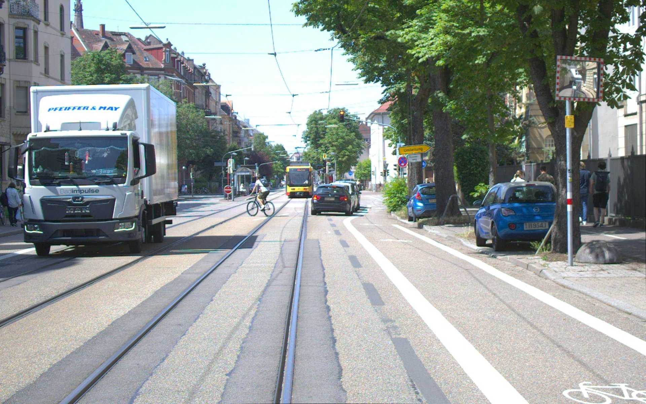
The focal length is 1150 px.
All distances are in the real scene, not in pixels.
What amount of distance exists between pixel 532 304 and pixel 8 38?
55.1 metres

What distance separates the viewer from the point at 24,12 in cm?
6692

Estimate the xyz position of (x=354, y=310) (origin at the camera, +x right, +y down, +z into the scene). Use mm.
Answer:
(377, 1276, 13121)

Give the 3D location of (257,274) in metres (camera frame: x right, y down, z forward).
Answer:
(-0.98, 1.18, 17.97)

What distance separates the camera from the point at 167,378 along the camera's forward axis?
28.1 feet

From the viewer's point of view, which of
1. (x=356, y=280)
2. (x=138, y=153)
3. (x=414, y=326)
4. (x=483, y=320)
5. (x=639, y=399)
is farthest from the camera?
(x=138, y=153)

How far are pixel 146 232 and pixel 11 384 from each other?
15295 mm

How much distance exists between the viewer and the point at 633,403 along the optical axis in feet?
26.1

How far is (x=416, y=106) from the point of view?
2289 inches

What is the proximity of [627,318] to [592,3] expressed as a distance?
8.99 metres

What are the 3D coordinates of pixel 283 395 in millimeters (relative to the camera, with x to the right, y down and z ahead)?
(-261, 1382, 8127)

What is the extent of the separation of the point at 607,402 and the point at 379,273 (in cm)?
1043

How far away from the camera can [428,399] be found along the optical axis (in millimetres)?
7895

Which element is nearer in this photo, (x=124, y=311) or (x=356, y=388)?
(x=356, y=388)

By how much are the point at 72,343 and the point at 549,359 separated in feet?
14.0

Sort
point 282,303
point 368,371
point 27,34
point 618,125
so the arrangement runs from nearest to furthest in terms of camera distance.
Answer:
point 368,371 < point 282,303 < point 618,125 < point 27,34

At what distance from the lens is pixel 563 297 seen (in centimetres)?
1508

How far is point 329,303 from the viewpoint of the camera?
13.9m

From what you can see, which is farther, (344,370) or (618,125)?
(618,125)

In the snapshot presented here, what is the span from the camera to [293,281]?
54.0 feet

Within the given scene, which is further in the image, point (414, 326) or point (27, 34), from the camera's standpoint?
point (27, 34)

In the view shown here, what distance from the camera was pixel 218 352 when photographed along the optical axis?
9943 millimetres

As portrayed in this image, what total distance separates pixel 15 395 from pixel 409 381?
284 cm
